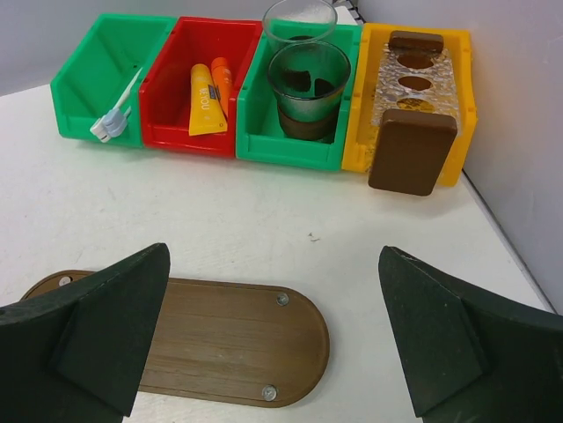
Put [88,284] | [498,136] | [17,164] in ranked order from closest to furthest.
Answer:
1. [88,284]
2. [498,136]
3. [17,164]

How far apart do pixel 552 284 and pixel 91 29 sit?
24.92 inches

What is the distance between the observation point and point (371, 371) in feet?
1.004

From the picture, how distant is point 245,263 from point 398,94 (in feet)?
0.741

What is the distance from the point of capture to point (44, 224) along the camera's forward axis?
0.414 meters

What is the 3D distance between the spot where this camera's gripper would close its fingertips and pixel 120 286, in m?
0.064

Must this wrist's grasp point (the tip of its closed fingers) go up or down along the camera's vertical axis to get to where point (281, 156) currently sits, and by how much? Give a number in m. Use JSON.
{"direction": "up", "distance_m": 0.079}

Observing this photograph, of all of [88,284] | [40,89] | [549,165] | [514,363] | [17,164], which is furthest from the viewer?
[40,89]

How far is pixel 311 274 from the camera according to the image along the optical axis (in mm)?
354

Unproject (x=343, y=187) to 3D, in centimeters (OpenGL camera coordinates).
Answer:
(7.3, 2.6, -39.9)

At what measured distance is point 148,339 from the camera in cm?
12.5

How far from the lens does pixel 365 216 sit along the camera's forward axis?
1.245 feet

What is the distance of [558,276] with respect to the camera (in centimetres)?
34.4

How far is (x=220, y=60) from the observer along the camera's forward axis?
48.1 centimetres

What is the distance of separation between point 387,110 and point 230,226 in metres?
0.204

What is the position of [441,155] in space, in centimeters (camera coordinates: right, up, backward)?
(13.5, 4.6, -28.9)

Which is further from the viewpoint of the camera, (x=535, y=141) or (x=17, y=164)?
(x=17, y=164)

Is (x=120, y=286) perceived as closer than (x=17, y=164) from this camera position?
Yes

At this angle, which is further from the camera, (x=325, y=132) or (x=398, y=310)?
(x=325, y=132)

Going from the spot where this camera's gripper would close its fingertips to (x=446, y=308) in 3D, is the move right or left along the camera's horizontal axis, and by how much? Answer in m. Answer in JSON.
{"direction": "right", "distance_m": 0.047}

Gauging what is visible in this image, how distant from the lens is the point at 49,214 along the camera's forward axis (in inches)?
16.53

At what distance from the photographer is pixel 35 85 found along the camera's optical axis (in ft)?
1.834

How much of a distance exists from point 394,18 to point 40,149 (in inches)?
21.51

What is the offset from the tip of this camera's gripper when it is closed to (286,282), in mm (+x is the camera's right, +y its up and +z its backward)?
(10, -54, -203)

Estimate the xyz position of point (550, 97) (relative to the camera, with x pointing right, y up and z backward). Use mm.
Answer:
(247, 103, -312)

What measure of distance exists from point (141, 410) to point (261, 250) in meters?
0.182

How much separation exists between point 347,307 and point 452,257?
0.120m
